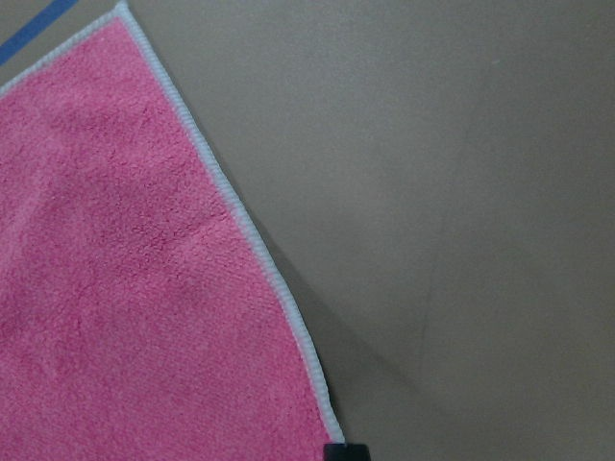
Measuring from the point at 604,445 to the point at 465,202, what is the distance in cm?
10.6

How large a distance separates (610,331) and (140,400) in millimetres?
197

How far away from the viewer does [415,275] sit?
0.185 metres

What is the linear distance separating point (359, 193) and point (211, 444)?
125 millimetres

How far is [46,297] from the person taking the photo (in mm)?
213

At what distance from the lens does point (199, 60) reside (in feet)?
0.703

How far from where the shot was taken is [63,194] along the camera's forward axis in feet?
0.714

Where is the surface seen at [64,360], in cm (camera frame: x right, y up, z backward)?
(-11.4, -6.2, -20.7)

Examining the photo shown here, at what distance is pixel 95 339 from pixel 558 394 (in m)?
0.199

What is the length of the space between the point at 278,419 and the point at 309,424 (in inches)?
0.53

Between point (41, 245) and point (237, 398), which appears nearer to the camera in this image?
point (237, 398)

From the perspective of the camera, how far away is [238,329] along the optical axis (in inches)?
7.63

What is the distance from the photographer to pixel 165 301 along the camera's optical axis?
20.1 centimetres

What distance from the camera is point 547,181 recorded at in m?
0.180

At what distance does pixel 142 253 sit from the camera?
20.7 centimetres

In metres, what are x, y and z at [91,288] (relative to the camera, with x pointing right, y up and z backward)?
(-0.102, -0.028, -0.209)

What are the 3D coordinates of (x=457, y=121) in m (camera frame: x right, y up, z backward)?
(0.064, 0.046, -0.189)

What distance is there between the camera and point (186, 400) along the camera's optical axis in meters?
0.194

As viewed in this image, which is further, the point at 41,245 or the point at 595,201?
the point at 41,245

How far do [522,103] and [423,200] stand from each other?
5.7cm

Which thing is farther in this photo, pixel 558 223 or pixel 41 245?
pixel 41 245
